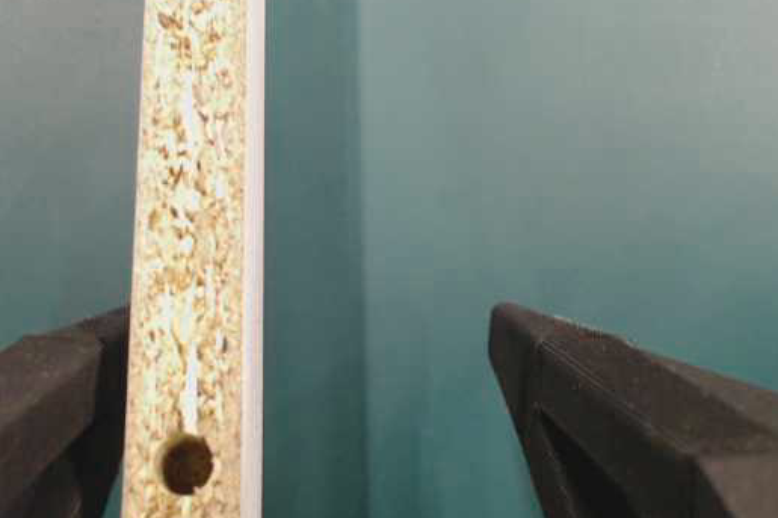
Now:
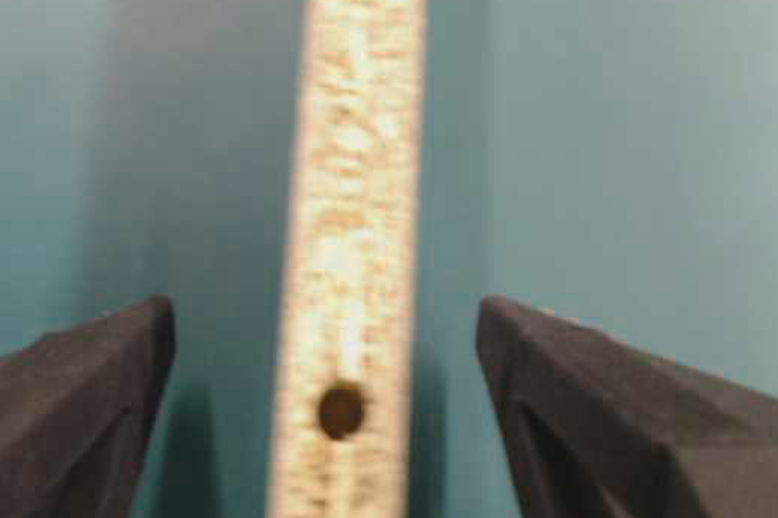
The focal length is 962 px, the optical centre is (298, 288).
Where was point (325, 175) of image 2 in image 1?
[160, 237]
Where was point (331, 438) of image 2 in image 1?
[174, 493]
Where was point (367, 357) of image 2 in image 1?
[204, 411]
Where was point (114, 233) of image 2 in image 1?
[1, 294]
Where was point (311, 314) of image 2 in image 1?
[153, 373]
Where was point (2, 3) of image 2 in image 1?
out of view
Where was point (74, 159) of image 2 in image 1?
out of view
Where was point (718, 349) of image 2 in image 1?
hidden
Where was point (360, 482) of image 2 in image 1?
out of view
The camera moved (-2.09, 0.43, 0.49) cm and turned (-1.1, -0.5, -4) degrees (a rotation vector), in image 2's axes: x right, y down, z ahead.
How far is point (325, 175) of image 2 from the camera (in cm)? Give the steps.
Match in image 1: (160, 237)
Lens distortion: small
Without the rotation = (160, 237) rotated by (1.1, 0.5, 4) degrees = (173, 209)
Parallax in x = 173 - 325 = -152 px
Pixels from centre = 173 - 298 = -125 px
Depth = (focal length * move right - pixels from centre * move ahead) / parallax = (962 * (-2.09) - (-125) * 0.49) / (-152) = (-2010.58 - (-61.25)) / (-152) = -1949.33 / (-152) = 12.8 cm
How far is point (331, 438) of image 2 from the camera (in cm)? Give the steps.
Match in image 1: (174, 493)
Lens distortion: small
Without the rotation = (174, 493) rotated by (1.1, 0.5, 4) degrees = (170, 465)
Parallax in x = 170 - 331 = -161 px
Pixels from centre = 170 - 298 = -128 px
Depth = (focal length * move right - pixels from centre * move ahead) / parallax = (962 * (-2.09) - (-128) * 0.49) / (-161) = (-2010.58 - (-62.72)) / (-161) = -1947.86 / (-161) = 12.1 cm
